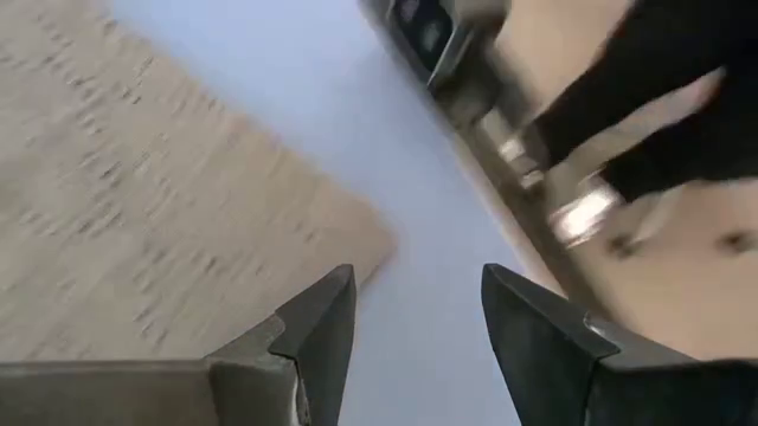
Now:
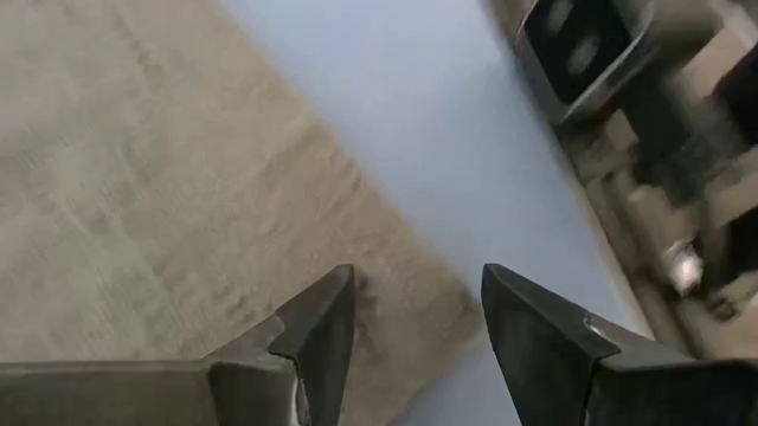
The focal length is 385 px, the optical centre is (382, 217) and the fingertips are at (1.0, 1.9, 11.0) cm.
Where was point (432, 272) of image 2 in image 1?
[359, 209]
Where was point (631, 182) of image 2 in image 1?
[489, 122]
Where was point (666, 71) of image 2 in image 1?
[484, 45]
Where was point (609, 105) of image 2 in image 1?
[458, 71]
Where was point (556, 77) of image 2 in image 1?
[420, 52]
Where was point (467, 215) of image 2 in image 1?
[376, 166]
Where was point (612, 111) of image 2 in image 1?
[462, 74]
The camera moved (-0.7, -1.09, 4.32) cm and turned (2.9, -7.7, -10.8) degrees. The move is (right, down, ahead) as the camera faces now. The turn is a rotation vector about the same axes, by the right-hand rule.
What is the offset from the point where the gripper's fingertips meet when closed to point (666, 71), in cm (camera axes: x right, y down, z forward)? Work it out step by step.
Match in image 1: (484, 45)
Lens distortion: small
With the camera's turn undone = (484, 45) rotated by (-2.9, 7.7, 10.8) degrees = (569, 87)
Shift in x = 569 - 666 = -97 px
Pixels from centre = 569 - 382 = 187 px
Depth = (focal length × move right - pixels from centre × move ahead) / shift = (385 × (-0.7) - 187 × 4.32) / (-97) = (-269.5 - 807.84) / (-97) = -1077.34 / (-97) = 11.1 cm
Right of the camera = (x - centre x) × depth / focal length = (666 - 382) × 11.1 / 385 = 8.2 cm
Down from the camera = (y - centre y) × depth / focal length = (71 - 217) × 11.1 / 385 = -4.2 cm
From the fingertips = (right, down, depth) - fingertips = (8.2, -4.2, 11.1) - (1.0, 1.9, 11.0) = (7.2, -6.1, 0.1) cm
Between the fingers? no
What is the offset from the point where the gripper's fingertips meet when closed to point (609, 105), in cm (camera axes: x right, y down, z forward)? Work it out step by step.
Match in image 1: (458, 71)
Lens distortion: small
With the camera's turn undone = (458, 71) rotated by (-2.9, 7.7, 10.8) degrees = (537, 109)
Shift in x = 537 - 609 = -72 px
Pixels from centre = 537 - 382 = 155 px
Depth = (focal length × move right - pixels from centre × move ahead) / shift = (385 × (-0.7) - 155 × 4.32) / (-72) = (-269.5 - 669.6) / (-72) = -939.1 / (-72) = 13.0 cm
Right of the camera = (x - centre x) × depth / focal length = (609 - 382) × 13.0 / 385 = 7.7 cm
Down from the camera = (y - centre y) × depth / focal length = (105 - 217) × 13.0 / 385 = -3.8 cm
From the fingertips = (right, down, depth) - fingertips = (7.7, -3.8, 13.0) - (1.0, 1.9, 11.0) = (6.7, -5.7, 2.0) cm
Between the fingers? no
